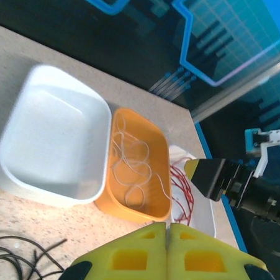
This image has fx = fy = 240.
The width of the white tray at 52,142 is 16.2 cm.
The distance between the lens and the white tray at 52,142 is 43.5 cm.
